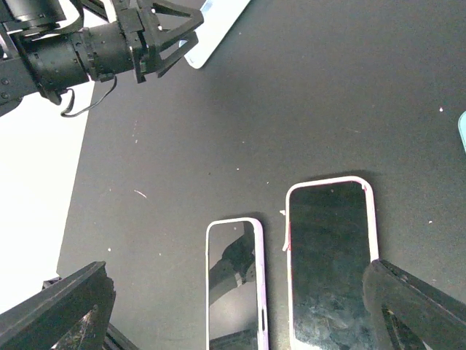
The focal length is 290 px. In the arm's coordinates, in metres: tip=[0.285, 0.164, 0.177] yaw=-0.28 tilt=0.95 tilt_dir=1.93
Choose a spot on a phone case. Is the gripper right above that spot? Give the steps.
Phone case: pixel (263, 335)
Spot straight below the gripper: (379, 261)
Offset right in the picture: about -0.106 m
Offset up in the picture: about -0.068 m
Picture right, in the arm's axes = (cos(yaw), sin(yaw)) = (cos(-0.28), sin(-0.28)) = (0.961, -0.276)
Picture up, in the arm's axes = (-sin(yaw), cos(yaw)) = (0.276, 0.961)
Move = offset right * picture right + offset up * picture up = -0.106 * (0.961, -0.276) + (-0.068) * (0.276, 0.961) = (-0.121, -0.036) m
Goal = tip + move = (0.285, 0.164) + (-0.121, -0.036) = (0.164, 0.128) m
Distance to move = sqrt((-0.121)^2 + (-0.036)^2) = 0.126 m
Lined up (within 0.02 m)? 0.126 >= 0.02, so no
